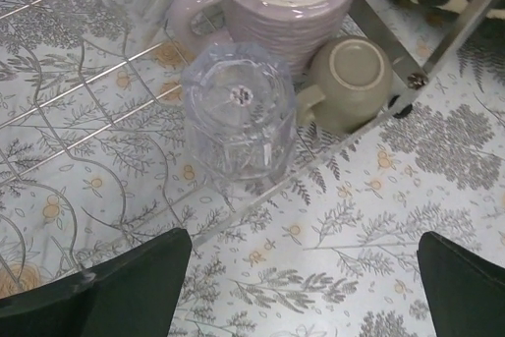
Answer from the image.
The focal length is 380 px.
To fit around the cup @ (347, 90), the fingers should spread 0.060 m.
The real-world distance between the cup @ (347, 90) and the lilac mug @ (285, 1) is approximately 0.070 m.
